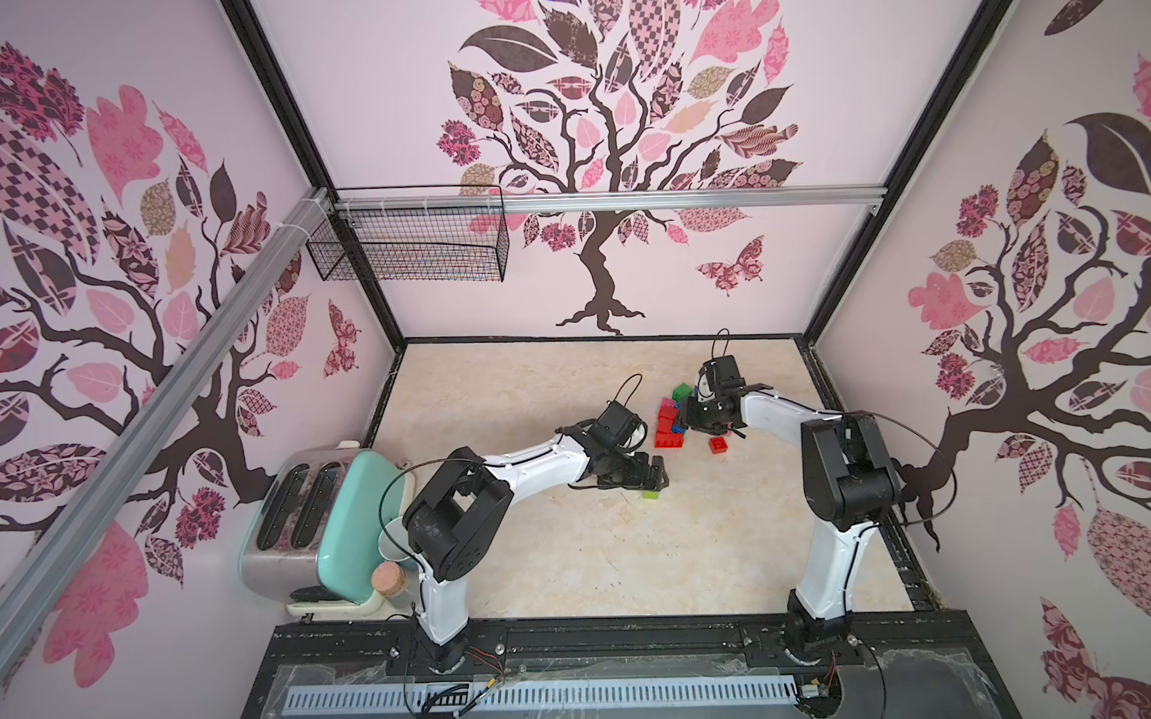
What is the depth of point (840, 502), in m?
0.526
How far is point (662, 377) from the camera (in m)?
1.151
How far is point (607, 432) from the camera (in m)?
0.729
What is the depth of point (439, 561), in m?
0.481
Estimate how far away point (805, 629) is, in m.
0.661
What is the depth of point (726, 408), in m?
0.766
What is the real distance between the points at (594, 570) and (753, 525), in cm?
34.5
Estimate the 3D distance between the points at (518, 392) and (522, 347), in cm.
16.6
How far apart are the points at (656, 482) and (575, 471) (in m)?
0.212
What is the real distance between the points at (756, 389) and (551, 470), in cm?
39.4
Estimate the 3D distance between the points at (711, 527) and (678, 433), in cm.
22.1
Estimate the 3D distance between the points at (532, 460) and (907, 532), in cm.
86.7
